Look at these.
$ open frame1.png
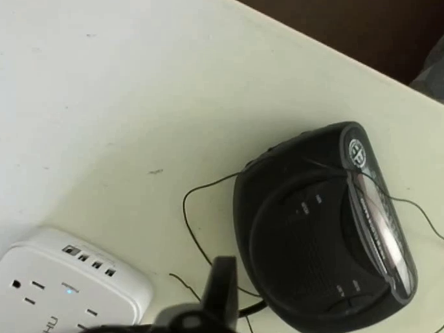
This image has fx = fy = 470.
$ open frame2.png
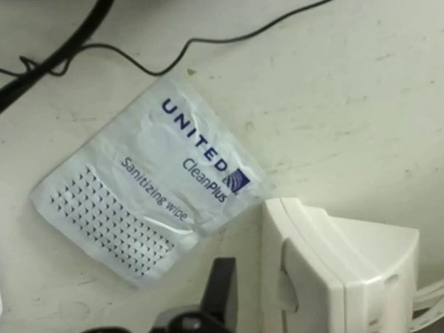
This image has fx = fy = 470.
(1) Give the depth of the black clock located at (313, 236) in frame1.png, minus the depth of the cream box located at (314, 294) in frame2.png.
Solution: 10.9 cm
